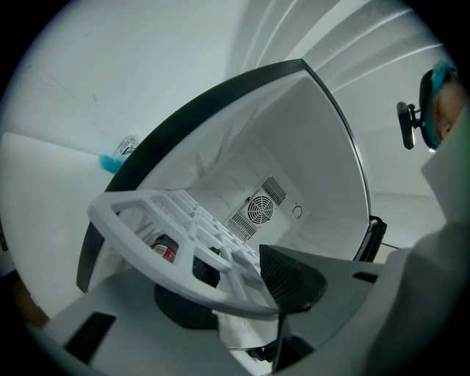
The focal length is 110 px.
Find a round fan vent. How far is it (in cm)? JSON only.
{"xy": [259, 210], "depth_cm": 30.2}
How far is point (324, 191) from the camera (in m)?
0.242
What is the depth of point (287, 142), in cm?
22.1
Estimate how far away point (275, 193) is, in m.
0.310
